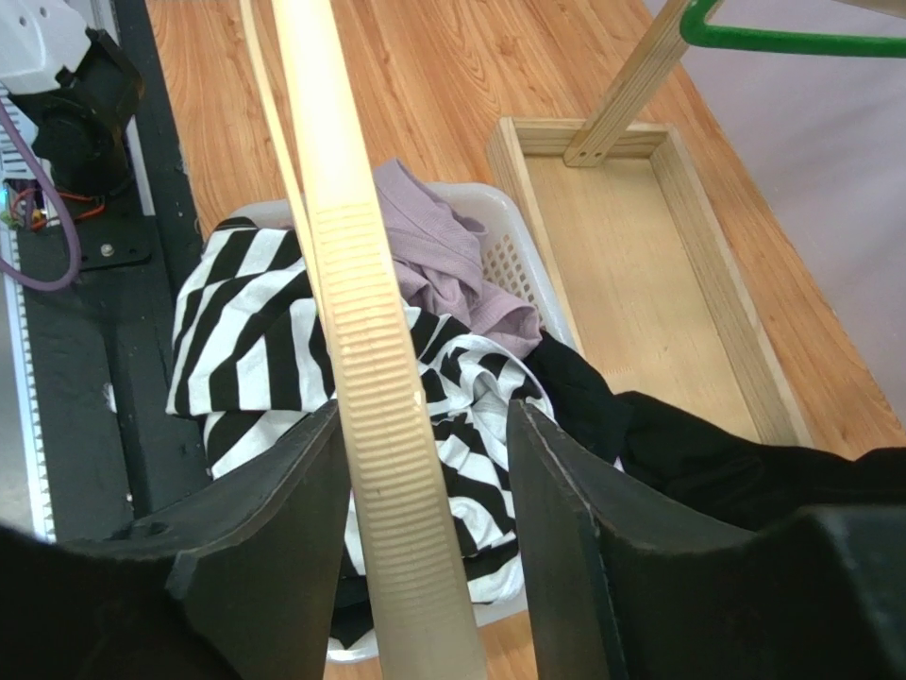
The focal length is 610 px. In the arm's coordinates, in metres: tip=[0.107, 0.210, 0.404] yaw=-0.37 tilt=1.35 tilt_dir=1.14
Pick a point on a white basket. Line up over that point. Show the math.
White basket: pixel (513, 270)
Where the gripper would land: (311, 565)
Gap right in the image ≈ 0.154 m
Gap up in the image ≈ 0.248 m
Image right, in the arm's axes = (cos(yaw), sin(yaw)) = (cos(-0.37), sin(-0.37)) = (0.932, -0.362)
Image up, in the arm's axes = (-sin(yaw), cos(yaw)) = (0.362, 0.932)
Move = gap right × image right + gap up × image up = 0.154 × (0.932, -0.362) + 0.248 × (0.362, 0.932) = (0.233, 0.175) m
Target = tip + move = (0.107, 0.210) + (0.233, 0.175) = (0.340, 0.385) m
Length of the move = √(0.233² + 0.175²) = 0.291 m
Lined up already (within 0.02 m)? 0.291 ≥ 0.02, so no
